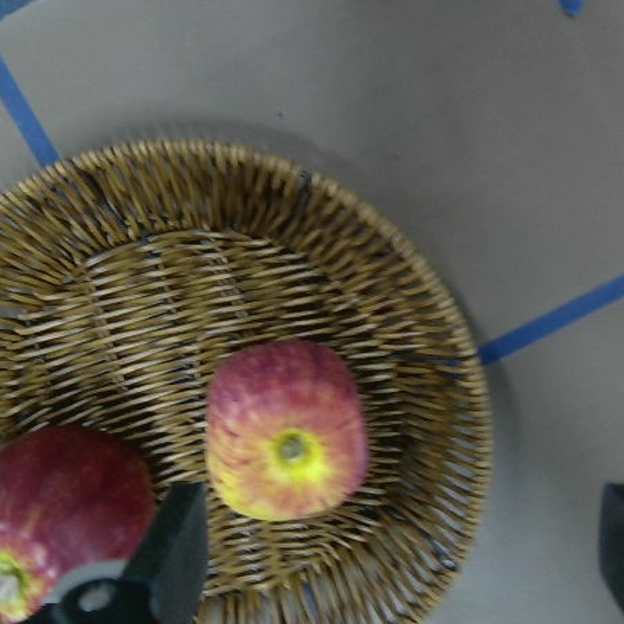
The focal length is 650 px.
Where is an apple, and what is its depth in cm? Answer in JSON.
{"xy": [286, 446], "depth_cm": 26.5}
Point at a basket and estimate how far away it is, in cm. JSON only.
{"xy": [89, 300], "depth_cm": 30.1}
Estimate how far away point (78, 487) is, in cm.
26.2
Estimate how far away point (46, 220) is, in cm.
27.5
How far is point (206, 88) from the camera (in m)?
0.293
